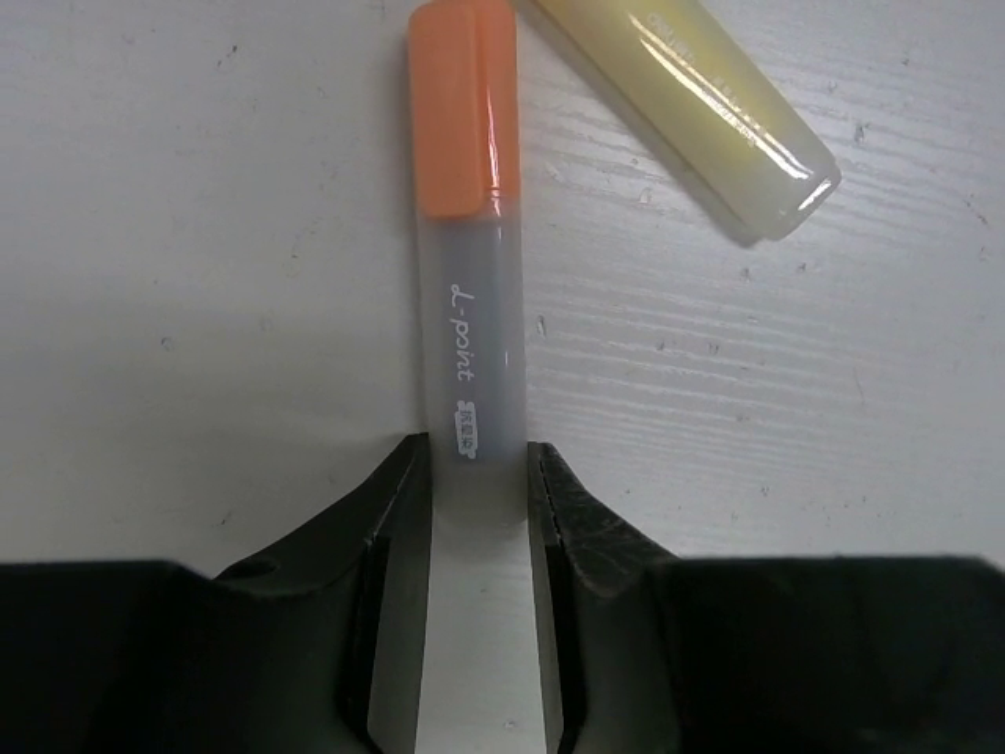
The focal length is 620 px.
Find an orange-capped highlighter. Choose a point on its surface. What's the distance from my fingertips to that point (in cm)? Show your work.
Where the fingertips would meet: pixel (482, 452), depth: about 14.9 cm
Orange-capped highlighter: pixel (462, 40), depth: about 12.3 cm
Forward = object depth - fingertip depth = 12.3 - 14.9 = -2.6 cm
Right of the fingertips: about -0.3 cm
Down from the fingertips: about -8.6 cm
Distance = sqrt(forward^2 + right^2 + down^2) = sqrt((-2.6)^2 + (-0.3)^2 + (-8.6)^2) = 9.0 cm
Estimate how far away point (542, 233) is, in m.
0.146
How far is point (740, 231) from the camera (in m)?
0.149
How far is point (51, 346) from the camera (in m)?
0.144
